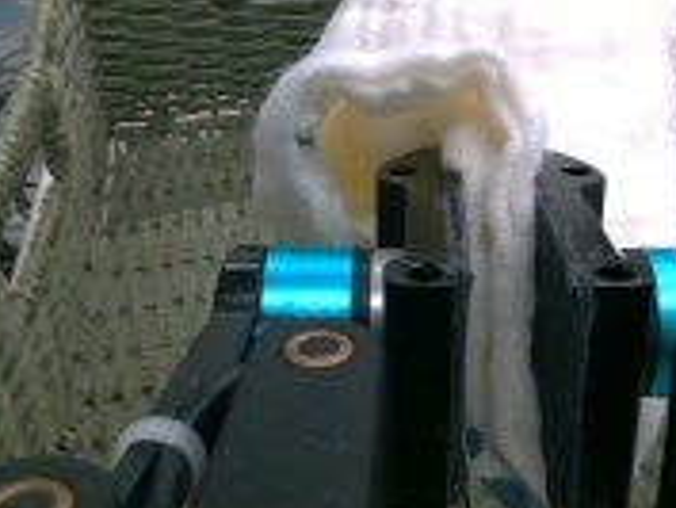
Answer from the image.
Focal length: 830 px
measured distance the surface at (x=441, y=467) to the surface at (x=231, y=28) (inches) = 15.0
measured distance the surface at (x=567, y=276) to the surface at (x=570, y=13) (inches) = 3.7
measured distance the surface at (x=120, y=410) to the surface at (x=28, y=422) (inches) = 2.6
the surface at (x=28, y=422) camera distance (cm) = 24.3
